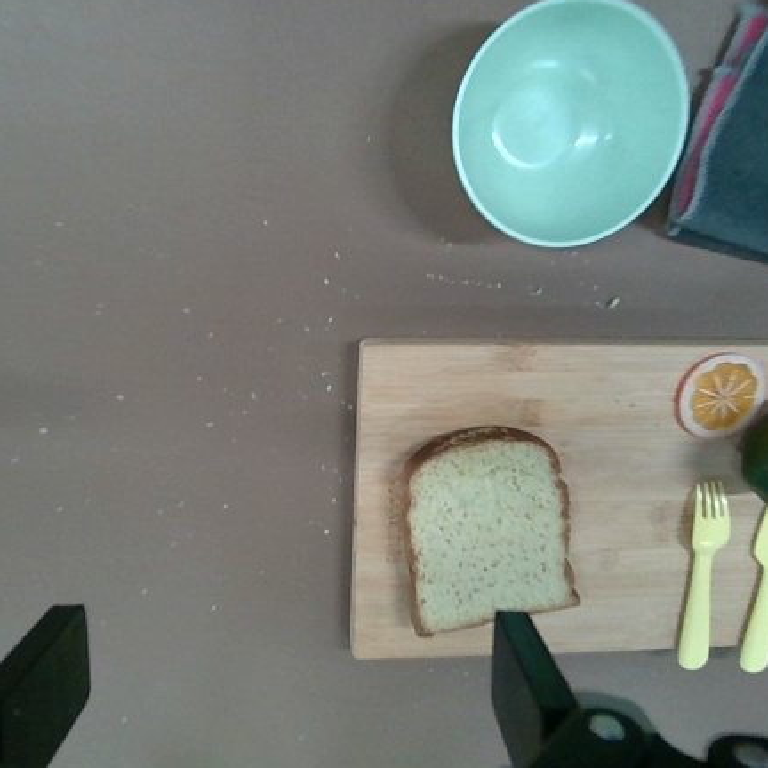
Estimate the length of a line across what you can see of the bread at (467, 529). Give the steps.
Actual size ≈ 11.0 cm
Edges: (401, 537), (569, 517)
Size in the image = √((569 - 401)² + (537 - 517)²) = 169 px
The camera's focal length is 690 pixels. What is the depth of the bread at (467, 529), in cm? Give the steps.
Depth = focal length × actual size / size in the image = 690 × 11.0 / 169 = 44.9 cm
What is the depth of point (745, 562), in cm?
48.8
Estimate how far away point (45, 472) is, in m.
0.447
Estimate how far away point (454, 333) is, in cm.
43.3
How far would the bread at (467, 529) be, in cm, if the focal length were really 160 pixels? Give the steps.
Depth = focal length × actual size / size in the image = 160 × 11.0 / 169 = 10.4 cm
